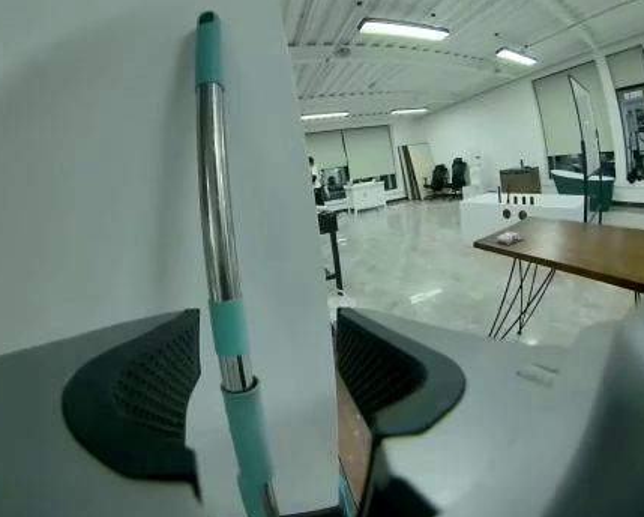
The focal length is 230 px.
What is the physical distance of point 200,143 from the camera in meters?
0.122

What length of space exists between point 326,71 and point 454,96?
3094 mm

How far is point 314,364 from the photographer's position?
0.230 meters

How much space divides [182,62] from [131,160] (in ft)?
0.312

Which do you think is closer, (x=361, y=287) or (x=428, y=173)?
(x=361, y=287)

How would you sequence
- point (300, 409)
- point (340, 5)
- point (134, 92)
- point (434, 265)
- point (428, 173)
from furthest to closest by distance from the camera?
point (428, 173), point (434, 265), point (340, 5), point (300, 409), point (134, 92)

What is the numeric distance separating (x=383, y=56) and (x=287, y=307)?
3.665 m

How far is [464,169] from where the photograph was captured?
176.40 inches

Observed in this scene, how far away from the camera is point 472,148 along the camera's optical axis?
13.846 ft

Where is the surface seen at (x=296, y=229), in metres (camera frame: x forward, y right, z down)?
(0.186, -0.021, -0.024)

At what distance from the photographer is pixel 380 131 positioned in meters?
4.275

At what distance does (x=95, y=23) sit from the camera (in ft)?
0.218

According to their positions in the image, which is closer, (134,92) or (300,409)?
(134,92)

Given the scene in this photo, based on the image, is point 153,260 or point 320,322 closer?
point 153,260

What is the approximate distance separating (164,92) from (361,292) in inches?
89.12

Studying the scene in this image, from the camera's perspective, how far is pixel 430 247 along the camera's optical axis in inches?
122.73

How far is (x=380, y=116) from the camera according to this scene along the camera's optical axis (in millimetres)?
4139

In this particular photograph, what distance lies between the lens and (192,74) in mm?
121

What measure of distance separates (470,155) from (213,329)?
5753mm

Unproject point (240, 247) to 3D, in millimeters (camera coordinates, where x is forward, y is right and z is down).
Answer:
(172, -64, -7)

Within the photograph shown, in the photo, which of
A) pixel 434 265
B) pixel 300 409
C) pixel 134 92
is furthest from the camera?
pixel 434 265

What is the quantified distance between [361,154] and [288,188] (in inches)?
183.79

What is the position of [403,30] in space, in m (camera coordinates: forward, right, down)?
(1.571, 0.985, -2.199)
